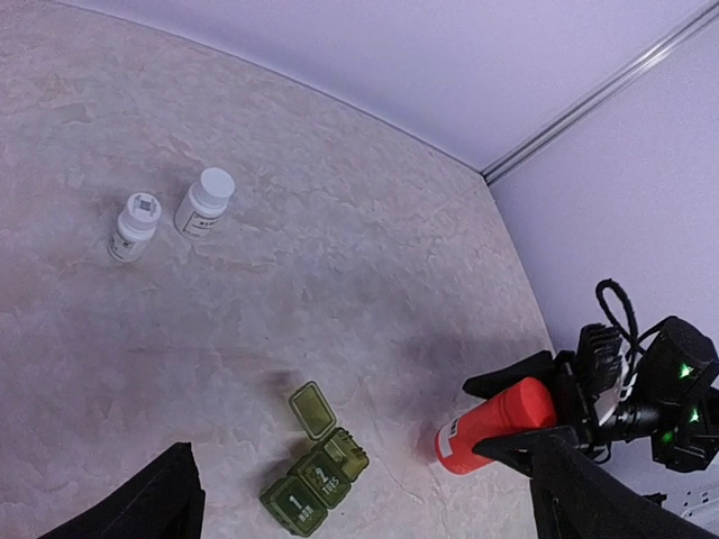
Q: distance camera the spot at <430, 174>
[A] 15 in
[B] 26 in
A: B
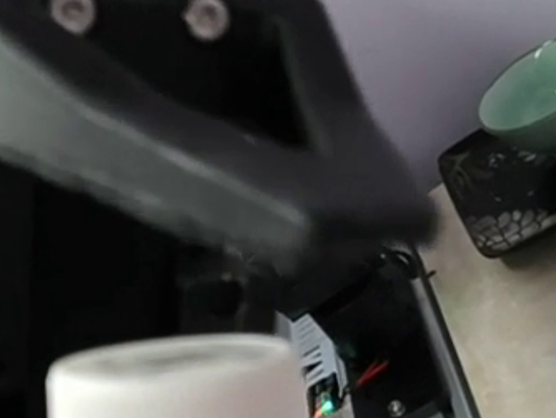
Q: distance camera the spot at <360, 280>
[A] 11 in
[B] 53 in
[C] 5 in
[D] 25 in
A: D
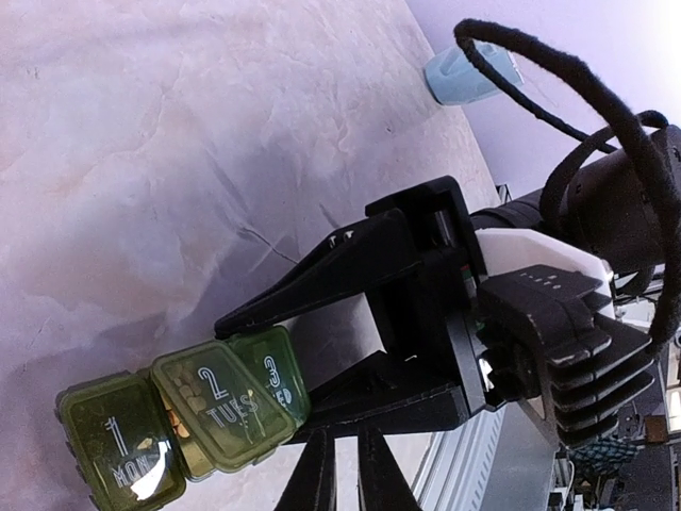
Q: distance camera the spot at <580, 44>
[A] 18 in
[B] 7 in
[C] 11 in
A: A
